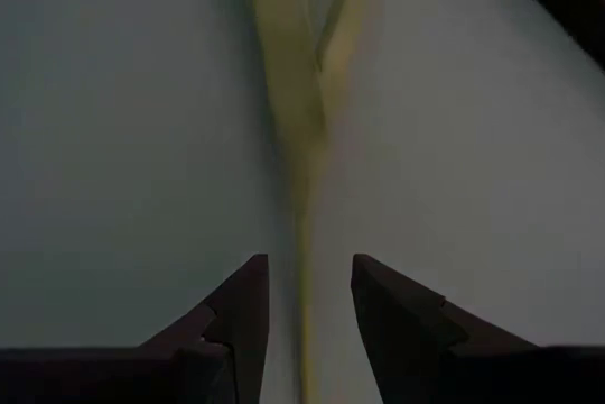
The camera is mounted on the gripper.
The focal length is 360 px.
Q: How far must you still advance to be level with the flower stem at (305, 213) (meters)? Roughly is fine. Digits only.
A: 0.02
